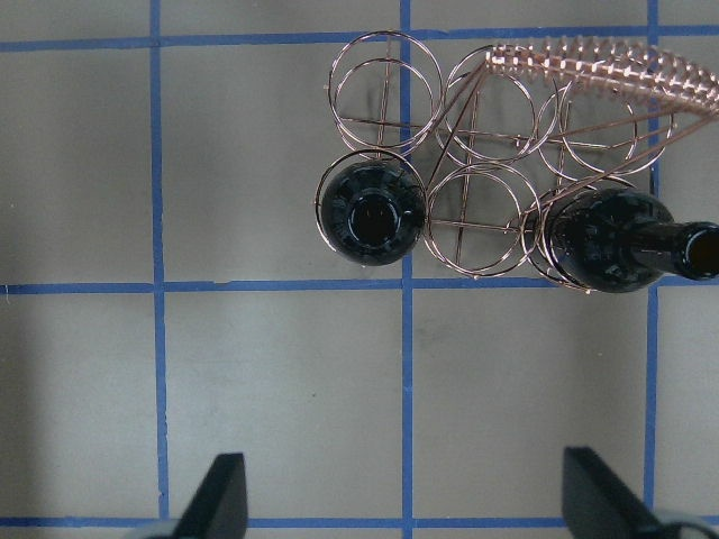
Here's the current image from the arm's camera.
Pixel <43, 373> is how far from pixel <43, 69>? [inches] Straight line: 11.8in.
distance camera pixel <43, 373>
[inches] 20.4in.
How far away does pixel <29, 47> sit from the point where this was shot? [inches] 19.8in.
